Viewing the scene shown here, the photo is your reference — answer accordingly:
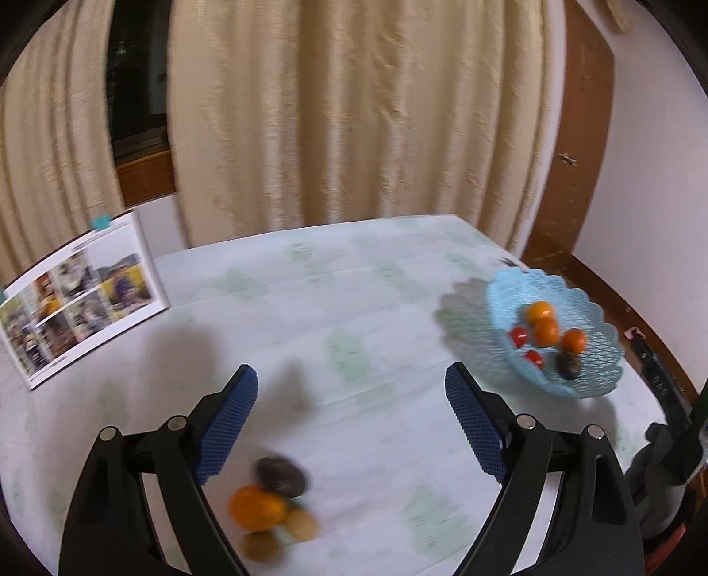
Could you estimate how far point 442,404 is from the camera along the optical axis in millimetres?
234

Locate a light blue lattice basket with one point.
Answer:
[589,377]

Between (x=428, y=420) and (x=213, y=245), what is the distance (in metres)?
0.385

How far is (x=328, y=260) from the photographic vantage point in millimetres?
410

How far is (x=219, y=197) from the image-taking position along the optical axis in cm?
56.8

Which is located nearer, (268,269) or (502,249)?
(268,269)

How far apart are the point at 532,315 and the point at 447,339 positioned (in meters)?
0.130

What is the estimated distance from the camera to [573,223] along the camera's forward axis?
1.556 m

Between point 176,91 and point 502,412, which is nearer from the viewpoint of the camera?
point 502,412

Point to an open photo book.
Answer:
[80, 293]

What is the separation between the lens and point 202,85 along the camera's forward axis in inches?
14.99

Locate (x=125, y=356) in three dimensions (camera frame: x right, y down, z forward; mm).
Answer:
(-277, 78, 241)

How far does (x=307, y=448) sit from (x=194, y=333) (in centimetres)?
19.1

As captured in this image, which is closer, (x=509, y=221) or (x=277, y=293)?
(x=277, y=293)

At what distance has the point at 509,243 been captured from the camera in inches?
38.23

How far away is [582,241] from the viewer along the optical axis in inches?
67.45

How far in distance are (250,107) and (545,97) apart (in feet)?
3.162

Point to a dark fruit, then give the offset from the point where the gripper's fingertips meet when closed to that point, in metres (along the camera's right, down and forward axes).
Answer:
(570, 366), offset (0.259, 0.053, 0.106)

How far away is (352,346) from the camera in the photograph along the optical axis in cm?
28.8

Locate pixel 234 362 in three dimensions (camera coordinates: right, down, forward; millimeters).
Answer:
(-122, 73, 260)
